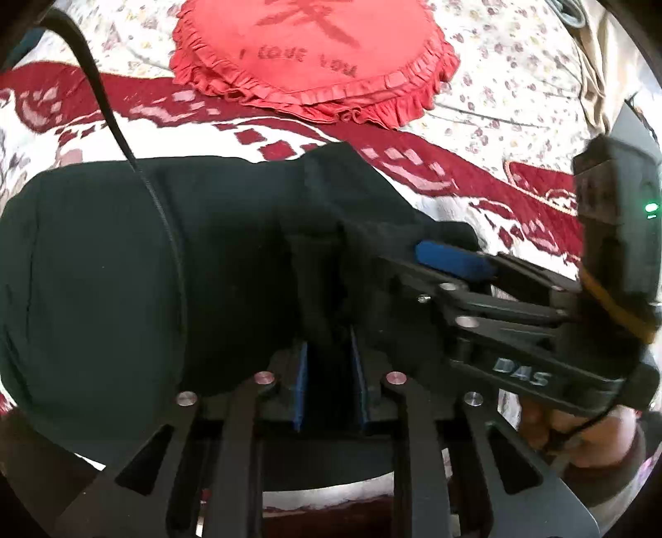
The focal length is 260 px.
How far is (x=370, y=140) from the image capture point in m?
0.246

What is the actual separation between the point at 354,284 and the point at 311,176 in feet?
0.240

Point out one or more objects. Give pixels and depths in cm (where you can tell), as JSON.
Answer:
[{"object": "black cable", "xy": [104, 104]}, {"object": "round red frilled cushion", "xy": [315, 54], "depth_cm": 20.5}, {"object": "red-and-white blanket", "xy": [414, 166], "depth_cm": 24.6}, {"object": "floral sheet", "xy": [517, 91]}, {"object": "dark pants", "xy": [124, 269], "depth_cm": 9.7}]

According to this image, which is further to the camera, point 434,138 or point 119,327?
point 434,138

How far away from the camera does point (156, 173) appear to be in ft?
0.377

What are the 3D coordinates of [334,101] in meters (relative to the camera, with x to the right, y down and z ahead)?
(0.007, -0.197, 0.249)

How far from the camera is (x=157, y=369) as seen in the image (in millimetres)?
92

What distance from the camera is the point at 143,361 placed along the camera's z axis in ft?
0.297

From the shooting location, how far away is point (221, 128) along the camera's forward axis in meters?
0.185

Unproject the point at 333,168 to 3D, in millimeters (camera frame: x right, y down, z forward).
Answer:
(4, -67, 158)

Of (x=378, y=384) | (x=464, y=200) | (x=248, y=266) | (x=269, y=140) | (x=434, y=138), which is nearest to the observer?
(x=378, y=384)

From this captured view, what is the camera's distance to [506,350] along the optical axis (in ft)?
0.215

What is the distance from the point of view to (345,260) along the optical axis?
0.136 m

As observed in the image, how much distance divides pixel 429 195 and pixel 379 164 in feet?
0.192

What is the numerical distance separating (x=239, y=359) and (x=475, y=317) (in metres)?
0.103

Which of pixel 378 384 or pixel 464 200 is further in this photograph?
pixel 464 200

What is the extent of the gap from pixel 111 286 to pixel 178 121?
0.562 ft

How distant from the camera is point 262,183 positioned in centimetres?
14.2
